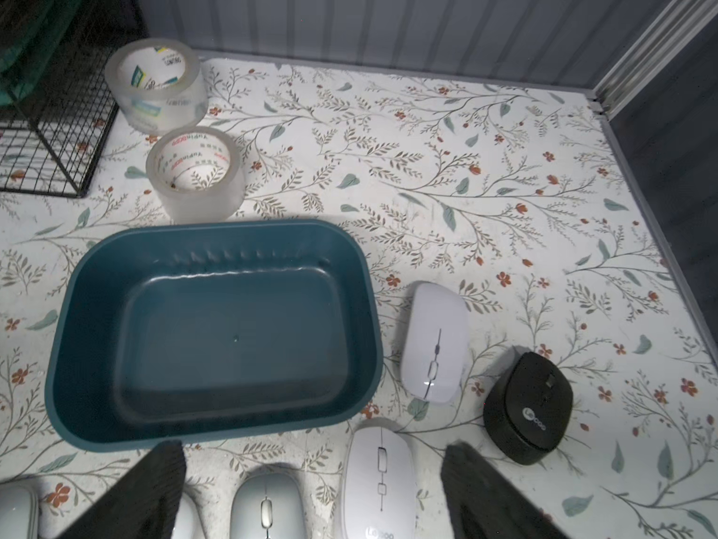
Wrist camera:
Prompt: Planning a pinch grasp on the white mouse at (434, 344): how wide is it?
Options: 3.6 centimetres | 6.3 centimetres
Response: 6.3 centimetres

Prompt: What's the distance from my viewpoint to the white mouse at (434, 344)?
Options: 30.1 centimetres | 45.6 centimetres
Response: 30.1 centimetres

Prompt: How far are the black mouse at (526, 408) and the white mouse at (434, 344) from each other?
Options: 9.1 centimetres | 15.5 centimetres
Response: 9.1 centimetres

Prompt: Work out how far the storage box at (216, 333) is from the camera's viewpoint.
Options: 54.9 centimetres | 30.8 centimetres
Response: 30.8 centimetres

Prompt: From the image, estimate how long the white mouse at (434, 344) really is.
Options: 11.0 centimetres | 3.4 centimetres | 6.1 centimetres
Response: 11.0 centimetres

